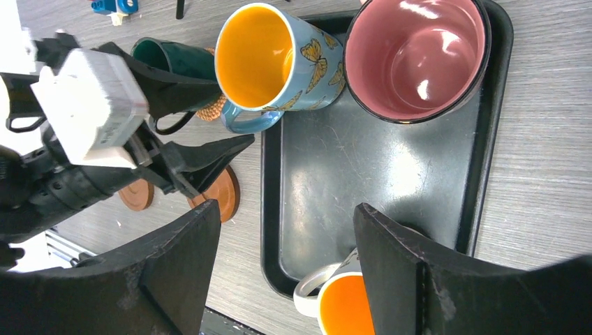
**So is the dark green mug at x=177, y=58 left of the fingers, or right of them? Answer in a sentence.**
Relative to my fingers, the dark green mug at x=177, y=58 is on my left.

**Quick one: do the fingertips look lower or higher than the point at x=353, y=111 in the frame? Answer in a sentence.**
In the frame, the fingertips appear lower than the point at x=353, y=111.

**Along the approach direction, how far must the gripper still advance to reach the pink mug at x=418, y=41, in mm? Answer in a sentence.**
Along where the gripper points, the separation between its tips and the pink mug at x=418, y=41 is 189 mm.

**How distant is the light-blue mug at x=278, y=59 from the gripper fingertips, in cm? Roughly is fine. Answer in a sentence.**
Right now, the light-blue mug at x=278, y=59 is 20 cm from the gripper tips.

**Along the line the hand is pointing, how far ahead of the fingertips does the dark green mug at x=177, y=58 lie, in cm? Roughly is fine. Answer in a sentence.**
Along the gripper's pointing direction, the dark green mug at x=177, y=58 lies ahead of the fingertips by 24 cm.

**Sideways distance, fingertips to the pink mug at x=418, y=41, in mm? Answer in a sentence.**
Lining my fingers up with the pink mug at x=418, y=41 takes a sideways move of 121 mm right.

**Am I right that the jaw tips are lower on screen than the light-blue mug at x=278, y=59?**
Yes.

